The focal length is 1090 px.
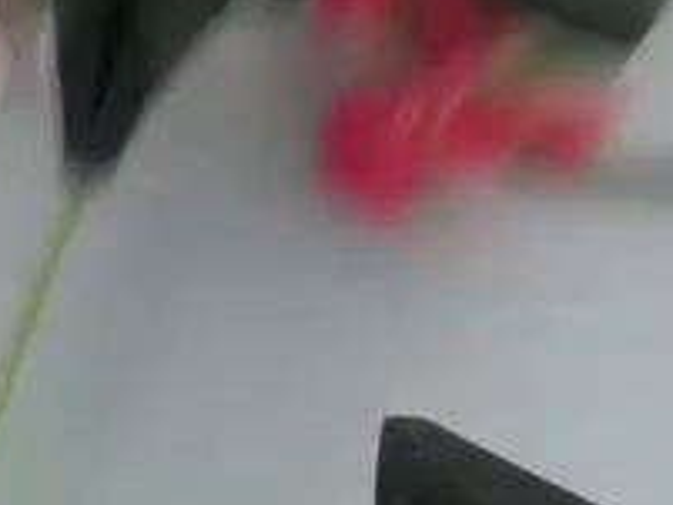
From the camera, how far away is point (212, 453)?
0.255 meters

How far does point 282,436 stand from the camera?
0.258m

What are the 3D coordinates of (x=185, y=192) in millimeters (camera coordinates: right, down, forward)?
(-40, -16, 283)

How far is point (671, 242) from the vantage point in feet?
0.948

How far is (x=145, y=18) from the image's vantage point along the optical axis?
223 mm

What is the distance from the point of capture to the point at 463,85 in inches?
10.13

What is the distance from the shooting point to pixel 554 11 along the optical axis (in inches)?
7.75

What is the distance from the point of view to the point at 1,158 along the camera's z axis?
0.282 meters

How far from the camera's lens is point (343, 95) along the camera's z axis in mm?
293

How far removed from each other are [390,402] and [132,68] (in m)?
0.099

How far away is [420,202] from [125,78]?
8.8cm

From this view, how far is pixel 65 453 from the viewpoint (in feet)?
0.824

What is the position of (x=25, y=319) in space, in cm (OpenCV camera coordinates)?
(-7.8, 1.7, 26.4)

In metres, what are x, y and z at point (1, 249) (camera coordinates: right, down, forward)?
(-0.087, -0.001, 0.272)
